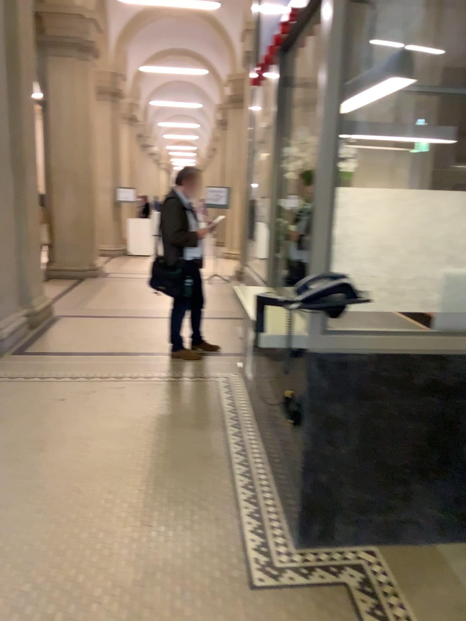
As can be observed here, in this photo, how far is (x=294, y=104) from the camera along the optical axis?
10.1 ft

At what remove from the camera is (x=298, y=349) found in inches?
83.9

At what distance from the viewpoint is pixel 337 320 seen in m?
2.18

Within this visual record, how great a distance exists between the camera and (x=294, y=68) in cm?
300

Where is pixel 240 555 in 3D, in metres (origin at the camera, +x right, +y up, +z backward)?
(0.03, -1.07, -2.23)

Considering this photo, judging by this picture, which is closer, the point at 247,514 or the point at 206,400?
the point at 247,514

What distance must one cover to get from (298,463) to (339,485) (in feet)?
0.66

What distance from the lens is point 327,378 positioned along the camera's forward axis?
85.1 inches

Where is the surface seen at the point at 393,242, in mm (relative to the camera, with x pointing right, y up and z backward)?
(653, 271, -2105)

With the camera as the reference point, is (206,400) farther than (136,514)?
Yes

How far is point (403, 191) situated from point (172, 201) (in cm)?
296

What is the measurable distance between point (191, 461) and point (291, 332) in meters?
1.35

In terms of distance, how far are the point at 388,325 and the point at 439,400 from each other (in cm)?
41

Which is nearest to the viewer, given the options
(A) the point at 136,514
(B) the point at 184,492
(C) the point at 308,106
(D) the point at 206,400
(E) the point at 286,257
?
(A) the point at 136,514

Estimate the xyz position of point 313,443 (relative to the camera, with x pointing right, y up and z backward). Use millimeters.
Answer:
(342, -585, -2217)

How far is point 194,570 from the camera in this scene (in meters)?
2.14

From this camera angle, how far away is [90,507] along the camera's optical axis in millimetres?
2553

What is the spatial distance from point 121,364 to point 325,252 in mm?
3170

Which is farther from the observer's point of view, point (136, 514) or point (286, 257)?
point (286, 257)

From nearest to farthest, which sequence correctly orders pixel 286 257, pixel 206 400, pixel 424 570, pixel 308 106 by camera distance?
pixel 424 570 → pixel 308 106 → pixel 286 257 → pixel 206 400

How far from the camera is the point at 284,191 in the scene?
367cm

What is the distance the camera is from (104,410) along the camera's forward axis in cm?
374

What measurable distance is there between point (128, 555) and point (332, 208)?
5.58 feet
